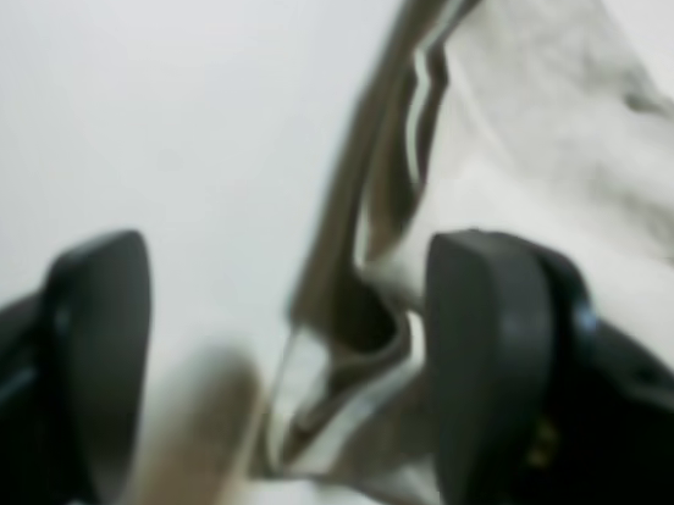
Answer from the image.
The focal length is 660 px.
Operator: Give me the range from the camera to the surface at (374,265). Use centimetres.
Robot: 16.1
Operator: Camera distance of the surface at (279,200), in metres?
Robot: 0.158
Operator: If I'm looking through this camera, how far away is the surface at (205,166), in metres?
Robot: 0.147
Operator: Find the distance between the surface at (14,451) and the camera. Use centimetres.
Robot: 7.6
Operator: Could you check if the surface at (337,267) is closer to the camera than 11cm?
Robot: No.
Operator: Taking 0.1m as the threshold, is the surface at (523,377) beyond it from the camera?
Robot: No.
